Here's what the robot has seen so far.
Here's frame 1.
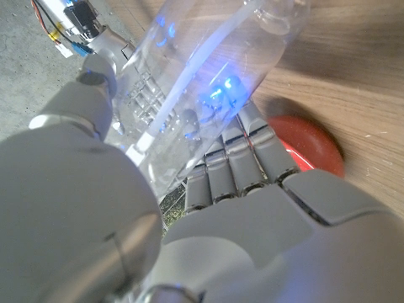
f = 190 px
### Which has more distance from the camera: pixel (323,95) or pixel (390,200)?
pixel (390,200)

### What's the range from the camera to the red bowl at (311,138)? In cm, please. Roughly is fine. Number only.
21

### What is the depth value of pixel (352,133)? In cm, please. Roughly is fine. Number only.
19

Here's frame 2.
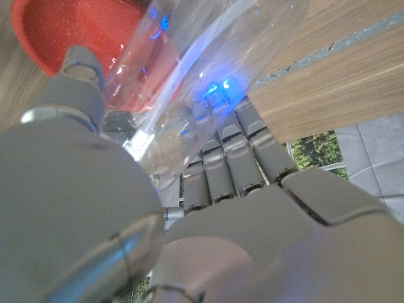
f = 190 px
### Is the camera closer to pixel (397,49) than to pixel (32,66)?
Yep

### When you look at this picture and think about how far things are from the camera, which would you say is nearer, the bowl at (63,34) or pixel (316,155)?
bowl at (63,34)

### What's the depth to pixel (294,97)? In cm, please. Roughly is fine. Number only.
35

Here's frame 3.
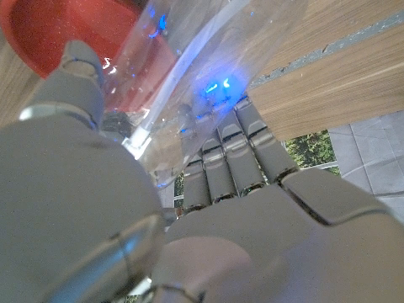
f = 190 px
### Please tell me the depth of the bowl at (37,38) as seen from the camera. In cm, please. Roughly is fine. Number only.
22

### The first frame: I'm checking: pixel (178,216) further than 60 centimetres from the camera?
Yep

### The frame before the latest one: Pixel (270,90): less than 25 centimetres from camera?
Nope

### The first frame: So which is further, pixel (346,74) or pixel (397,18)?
pixel (346,74)

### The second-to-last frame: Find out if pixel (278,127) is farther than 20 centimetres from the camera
Yep

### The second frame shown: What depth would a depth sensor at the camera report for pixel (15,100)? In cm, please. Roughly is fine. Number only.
40

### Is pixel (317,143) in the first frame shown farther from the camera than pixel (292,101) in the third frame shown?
Nope

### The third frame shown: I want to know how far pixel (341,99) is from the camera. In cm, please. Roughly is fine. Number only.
36

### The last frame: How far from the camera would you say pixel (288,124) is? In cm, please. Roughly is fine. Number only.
45

